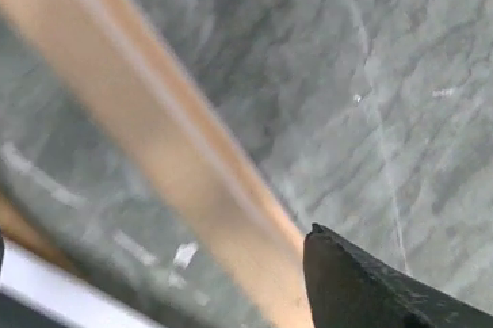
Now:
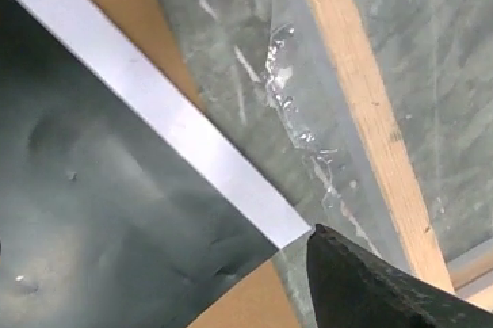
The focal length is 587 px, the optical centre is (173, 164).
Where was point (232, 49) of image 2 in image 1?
[111, 235]
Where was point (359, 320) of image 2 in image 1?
on the gripper
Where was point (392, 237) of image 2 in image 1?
out of view
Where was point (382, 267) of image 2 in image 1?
on the gripper
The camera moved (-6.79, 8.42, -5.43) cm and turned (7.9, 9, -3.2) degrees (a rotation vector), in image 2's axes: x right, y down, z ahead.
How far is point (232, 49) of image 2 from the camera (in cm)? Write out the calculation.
Match in image 1: (111, 235)
Lens distortion: small
With the camera's turn undone = (111, 235) rotated by (-7.9, -9, 3.2) degrees = (6, 316)
Shift in y = 316 - 49 = 267 px
Pixels from centre = 316 - 164 = 152 px
Depth = (focal length * move down - pixels from centre * move ahead) / shift = (587 * 8.42 - 152 * (-5.43)) / 267 = (4942.54 - (-825.36)) / 267 = 5767.9 / 267 = 21.6 cm
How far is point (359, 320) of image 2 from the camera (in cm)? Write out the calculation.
Match in image 1: it moves with the camera, so can't triangulate
Depth by eye ~ 10.7 cm
